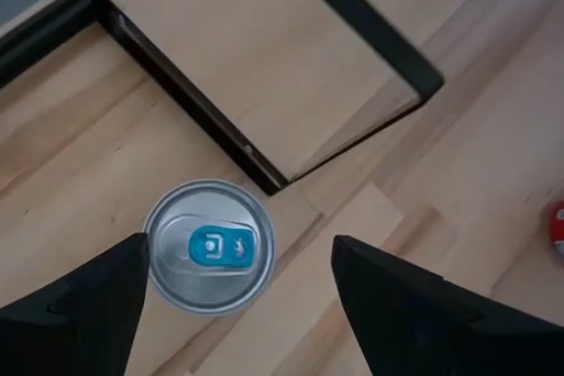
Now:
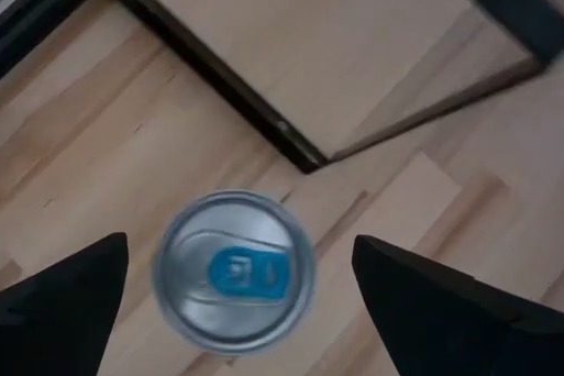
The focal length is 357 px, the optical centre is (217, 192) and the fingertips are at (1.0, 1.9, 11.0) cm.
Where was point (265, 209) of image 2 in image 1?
[234, 196]
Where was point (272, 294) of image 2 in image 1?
[241, 263]
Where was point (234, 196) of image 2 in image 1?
[208, 185]
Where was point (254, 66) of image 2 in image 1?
[227, 98]
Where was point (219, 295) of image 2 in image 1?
[197, 267]
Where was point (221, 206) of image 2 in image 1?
[197, 194]
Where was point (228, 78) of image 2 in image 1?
[204, 107]
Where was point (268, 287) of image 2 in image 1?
[238, 258]
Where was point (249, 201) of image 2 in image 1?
[220, 190]
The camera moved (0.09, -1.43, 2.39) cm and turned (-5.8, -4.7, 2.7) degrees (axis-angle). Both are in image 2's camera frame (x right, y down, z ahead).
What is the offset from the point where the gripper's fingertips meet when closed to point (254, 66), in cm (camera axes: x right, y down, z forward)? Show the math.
Match in image 1: (227, 98)
Lens distortion: small, but there's too little parallax to triangulate reliably
Estimated depth ≈ 21.1 cm
Right of the camera = (x - centre x) × depth / focal length = (254 - 217) × 21.1 / 357 = 2.2 cm
Down from the camera = (y - centre y) × depth / focal length = (66 - 192) × 21.1 / 357 = -7.4 cm
From the fingertips = (right, down, depth) - fingertips = (2.2, -7.4, 21.1) - (1.0, 1.9, 11.0) = (1.2, -9.3, 10.1) cm
Is that point where the fingertips would close? no
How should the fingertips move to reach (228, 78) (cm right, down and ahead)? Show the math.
Match in image 1: (204, 107)
Lens distortion: small
Without the rotation = (204, 107) rotated by (5.8, 4.7, -2.7) degrees = (228, 68)
Shift in y = 68 - 78 = -10 px
Pixels from centre = 68 - 192 = -124 px
Depth = (focal length × move down - pixels from centre × move ahead) / shift = (357 × (-1.43) - (-124) × 2.39) / (-10) = (-510.51 - (-296.36)) / (-10) = -214.15 / (-10) = 21.4 cm
Right of the camera = (x - centre x) × depth / focal length = (228 - 217) × 21.4 / 357 = 0.7 cm
Down from the camera = (y - centre y) × depth / focal length = (78 - 192) × 21.4 / 357 = -6.8 cm
From the fingertips = (right, down, depth) - fingertips = (0.7, -6.8, 21.4) - (1.0, 1.9, 11.0) = (-0.3, -8.7, 10.4) cm
Is that point where the fingertips would close? no
